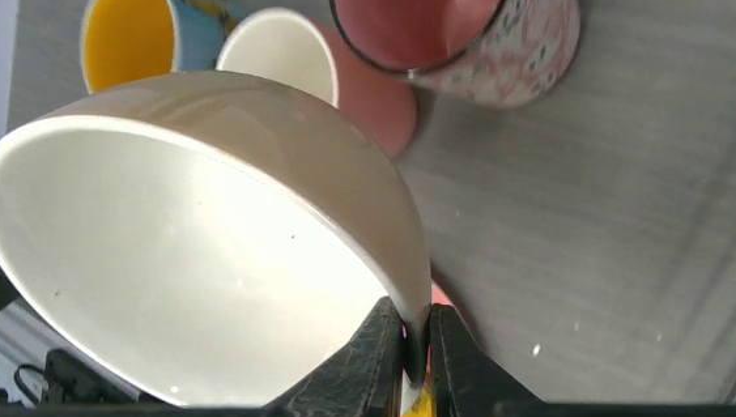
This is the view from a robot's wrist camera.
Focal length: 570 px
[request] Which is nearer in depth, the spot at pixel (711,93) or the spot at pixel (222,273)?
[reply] The spot at pixel (222,273)
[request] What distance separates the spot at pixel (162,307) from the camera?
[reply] 18.3 centimetres
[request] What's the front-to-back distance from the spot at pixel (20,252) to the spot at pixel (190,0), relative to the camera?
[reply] 17.9 centimetres
